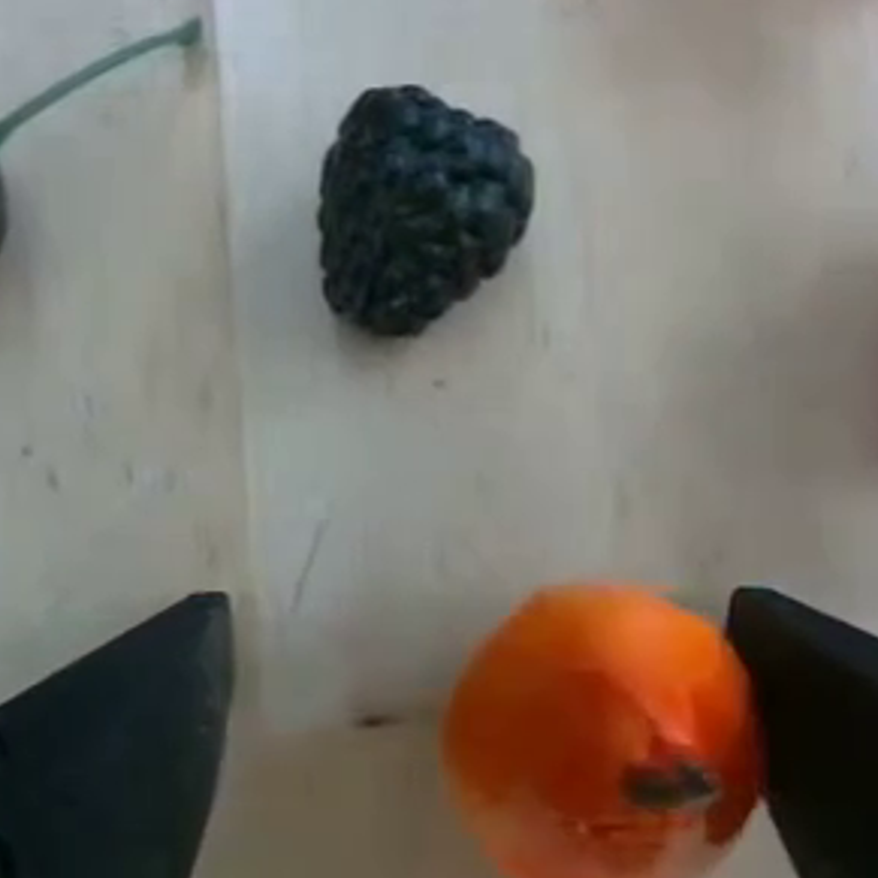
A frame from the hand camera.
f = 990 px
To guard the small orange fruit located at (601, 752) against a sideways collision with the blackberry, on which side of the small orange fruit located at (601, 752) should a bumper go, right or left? left
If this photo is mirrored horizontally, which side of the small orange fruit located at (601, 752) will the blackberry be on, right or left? right
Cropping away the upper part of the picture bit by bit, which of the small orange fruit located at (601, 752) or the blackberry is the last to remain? the small orange fruit
